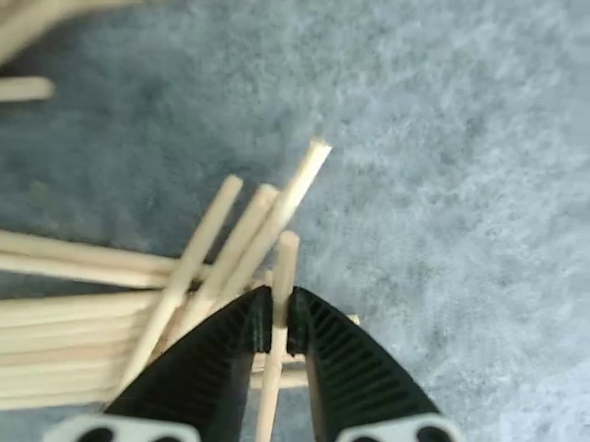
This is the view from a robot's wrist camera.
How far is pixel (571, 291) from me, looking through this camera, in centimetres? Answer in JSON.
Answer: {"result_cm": 13.8}
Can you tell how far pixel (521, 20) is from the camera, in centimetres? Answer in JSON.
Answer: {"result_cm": 9.7}
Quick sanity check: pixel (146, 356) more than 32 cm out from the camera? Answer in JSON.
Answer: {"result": false}
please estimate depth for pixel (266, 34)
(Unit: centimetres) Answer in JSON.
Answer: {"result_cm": 9.9}
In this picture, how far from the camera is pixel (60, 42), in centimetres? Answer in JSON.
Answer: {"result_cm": 10.1}
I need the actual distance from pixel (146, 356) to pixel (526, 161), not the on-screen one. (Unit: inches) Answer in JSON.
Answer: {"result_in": 5.3}
